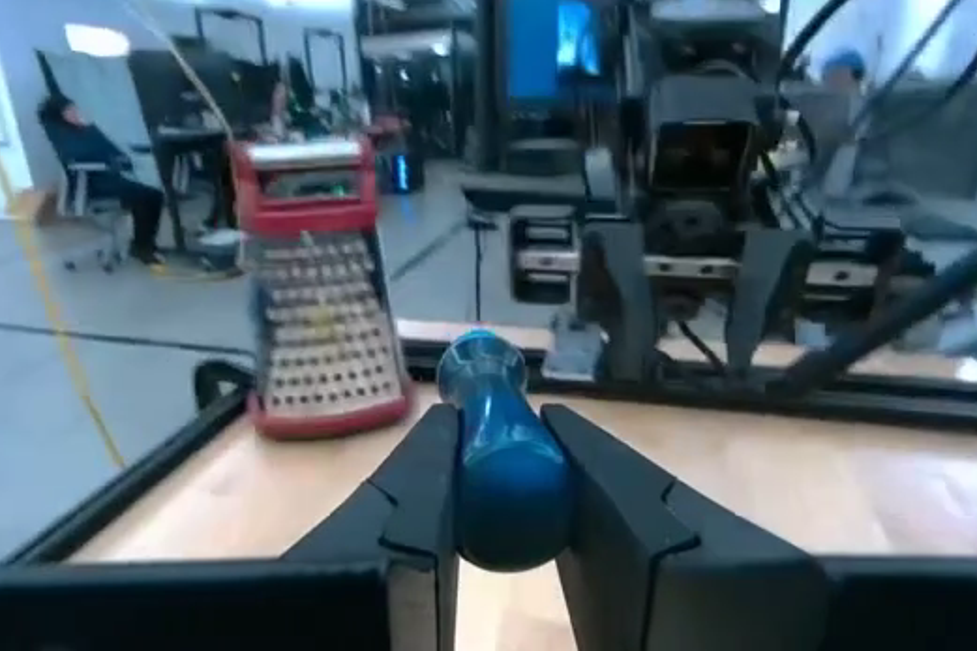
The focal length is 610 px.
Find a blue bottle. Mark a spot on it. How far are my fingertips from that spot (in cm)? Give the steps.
Where the fingertips would meet: pixel (496, 426), depth: about 11.0 cm
Blue bottle: pixel (516, 473), depth: about 8.3 cm
Forward = object depth - fingertip depth = 8.3 - 11.0 = -2.7 cm
Right of the fingertips: about 0.0 cm
Down from the fingertips: about 0.2 cm
Distance = sqrt(forward^2 + right^2 + down^2) = sqrt((-2.7)^2 + 0.0^2 + 0.2^2) = 2.7 cm
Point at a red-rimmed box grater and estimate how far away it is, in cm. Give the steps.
Location: (332, 385)
Edge pixels: (312, 142), (332, 436)
Apparent span = sqrt((332 - 312)^2 + (436 - 142)^2) = 295 px
Real span: about 25.4 cm
Depth = focal length * real span / apparent span = 610 * 25.4 / 295 = 52.5 cm
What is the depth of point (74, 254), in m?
4.781
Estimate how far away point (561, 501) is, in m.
0.083
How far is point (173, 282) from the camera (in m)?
4.219
